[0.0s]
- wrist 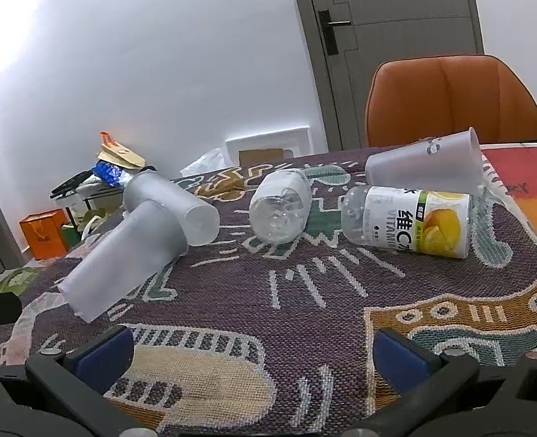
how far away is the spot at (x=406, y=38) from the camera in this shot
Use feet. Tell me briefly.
Somewhere near 5.2 ft.
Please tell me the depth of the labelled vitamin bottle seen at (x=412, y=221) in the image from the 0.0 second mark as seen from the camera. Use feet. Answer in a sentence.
It's roughly 1.1 ft from the lens.
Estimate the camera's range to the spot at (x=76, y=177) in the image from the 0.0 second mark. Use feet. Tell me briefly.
6.8 ft from the camera.
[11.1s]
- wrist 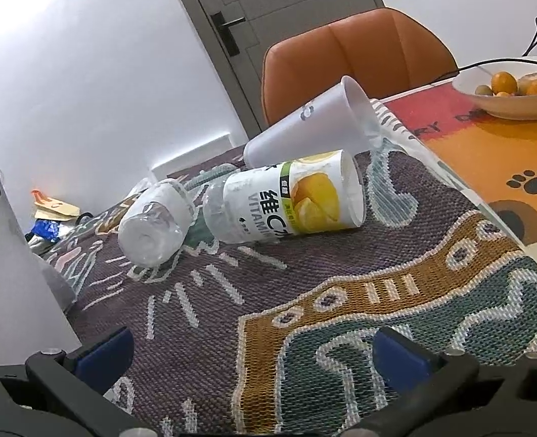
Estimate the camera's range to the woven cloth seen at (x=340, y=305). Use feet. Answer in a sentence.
It's roughly 0.7 ft from the lens.
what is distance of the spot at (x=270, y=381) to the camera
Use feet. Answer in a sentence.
It's 0.6 ft away.
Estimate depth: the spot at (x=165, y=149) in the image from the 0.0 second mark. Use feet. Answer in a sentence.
I'd say 6.8 ft.
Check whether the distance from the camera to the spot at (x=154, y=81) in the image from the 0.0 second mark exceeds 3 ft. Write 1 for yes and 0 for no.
1
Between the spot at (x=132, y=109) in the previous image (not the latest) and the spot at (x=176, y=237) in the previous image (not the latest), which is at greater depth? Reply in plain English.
The spot at (x=132, y=109) in the previous image (not the latest), by depth.
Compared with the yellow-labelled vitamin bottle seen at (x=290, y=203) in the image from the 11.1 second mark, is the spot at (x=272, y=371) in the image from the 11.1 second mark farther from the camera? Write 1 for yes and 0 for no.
0
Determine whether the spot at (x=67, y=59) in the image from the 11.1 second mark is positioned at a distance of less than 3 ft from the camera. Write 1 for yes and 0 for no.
0
